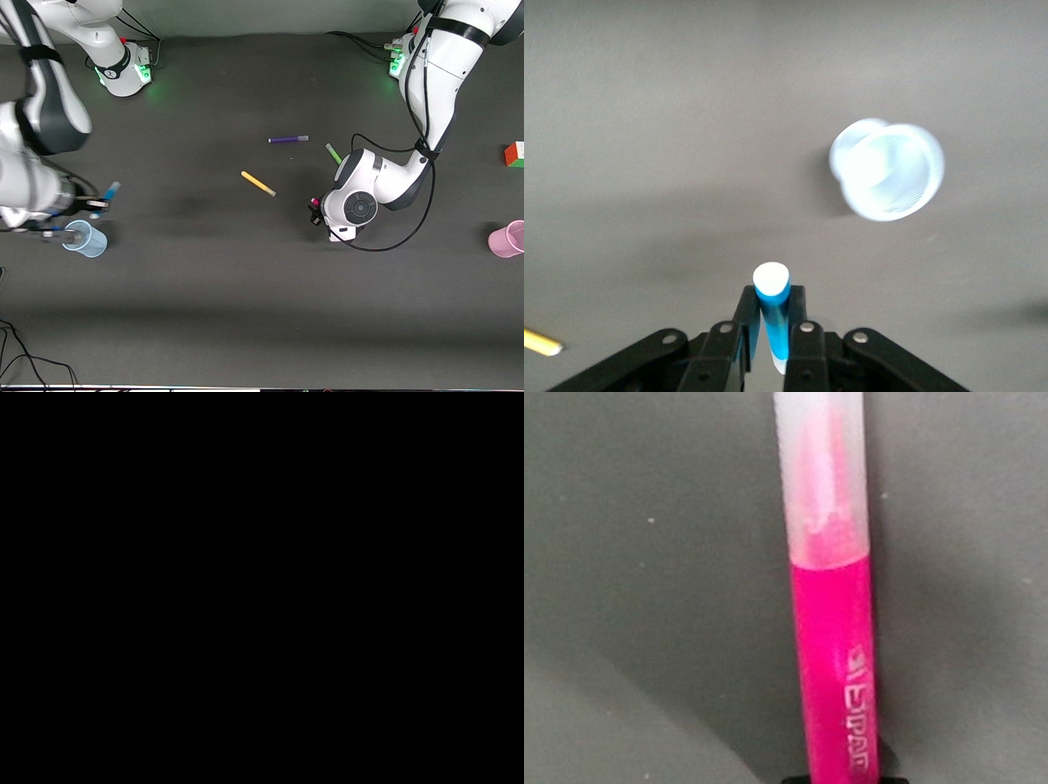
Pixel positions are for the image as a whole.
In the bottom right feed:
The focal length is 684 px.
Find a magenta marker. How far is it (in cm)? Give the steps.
Location: (837, 670)
Edge pixels: (797, 643), (874, 640)
Apparent span = sqrt((874 - 797)**2 + (643 - 640)**2) = 77 px
Physical span ~ 1.5 cm
Depth = focal length * physical span / apparent span = 684 * 1.5 / 77 = 13.3 cm
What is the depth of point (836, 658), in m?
0.13
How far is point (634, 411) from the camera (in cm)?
13.5
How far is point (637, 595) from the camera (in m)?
0.15
